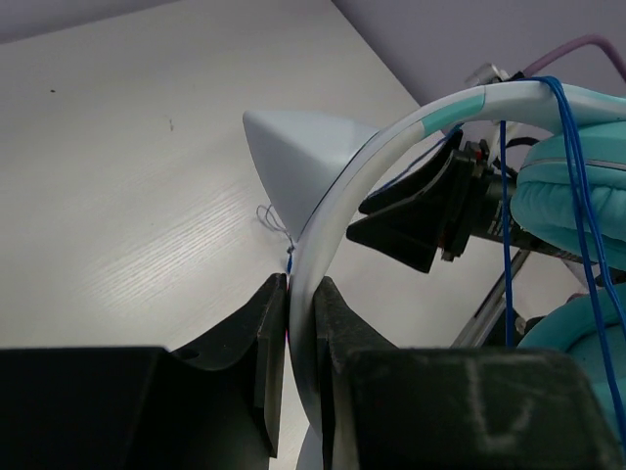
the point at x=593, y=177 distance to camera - 4.9 in.
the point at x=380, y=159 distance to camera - 4.8 in.
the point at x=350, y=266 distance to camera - 22.3 in.
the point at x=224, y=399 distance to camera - 2.1 in.
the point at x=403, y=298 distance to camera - 23.1 in.
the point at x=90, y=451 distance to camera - 1.1 in.
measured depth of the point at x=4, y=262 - 15.6 in.
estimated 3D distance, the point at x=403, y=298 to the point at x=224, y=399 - 22.0 in.
